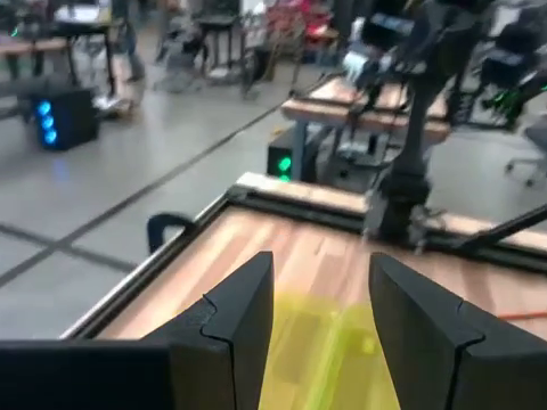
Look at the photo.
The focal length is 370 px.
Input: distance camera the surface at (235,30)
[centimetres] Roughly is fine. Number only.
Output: 482
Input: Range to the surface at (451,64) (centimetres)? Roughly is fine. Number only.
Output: 39
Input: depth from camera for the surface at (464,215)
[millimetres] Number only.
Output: 2327
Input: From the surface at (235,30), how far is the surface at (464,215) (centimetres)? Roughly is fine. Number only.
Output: 383
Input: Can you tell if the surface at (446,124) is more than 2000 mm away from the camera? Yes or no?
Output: no
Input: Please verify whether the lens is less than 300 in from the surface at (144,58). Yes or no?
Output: yes
